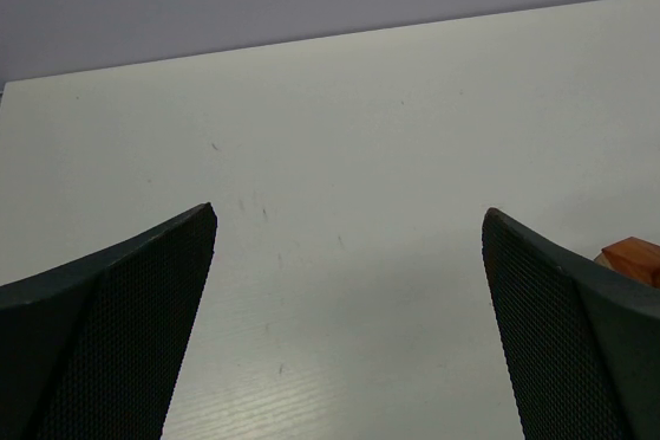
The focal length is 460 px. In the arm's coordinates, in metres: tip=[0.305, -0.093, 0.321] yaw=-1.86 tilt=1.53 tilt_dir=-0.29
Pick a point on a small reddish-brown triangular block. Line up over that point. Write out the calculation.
Small reddish-brown triangular block: pixel (647, 263)
Spot straight below the gripper: (344, 398)
Offset right in the image ≈ 0.200 m
Offset up in the image ≈ 0.055 m
Image right, in the arm's axes = (cos(yaw), sin(yaw)) = (cos(-1.86), sin(-1.86)) = (-0.285, -0.958)
Image up, in the arm's axes = (-sin(yaw), cos(yaw)) = (0.958, -0.285)
Move = offset right × image right + offset up × image up = 0.200 × (-0.285, -0.958) + 0.055 × (0.958, -0.285) = (-0.004, -0.207) m
Target = tip + move = (0.305, -0.093) + (-0.004, -0.207) = (0.301, -0.300) m
Length of the move = √((-0.004)² + (-0.207)²) = 0.207 m
Lined up to begin with (within 0.02 m)? 0.207 ≥ 0.02, so no
